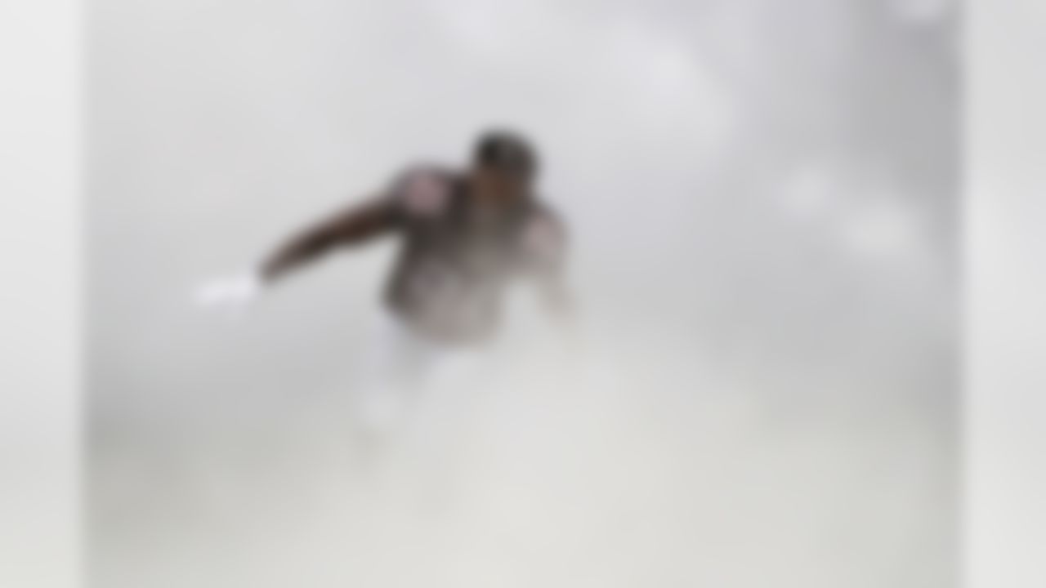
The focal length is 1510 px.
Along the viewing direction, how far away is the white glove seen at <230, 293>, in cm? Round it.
429 cm
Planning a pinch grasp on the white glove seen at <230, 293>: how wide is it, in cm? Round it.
11 cm
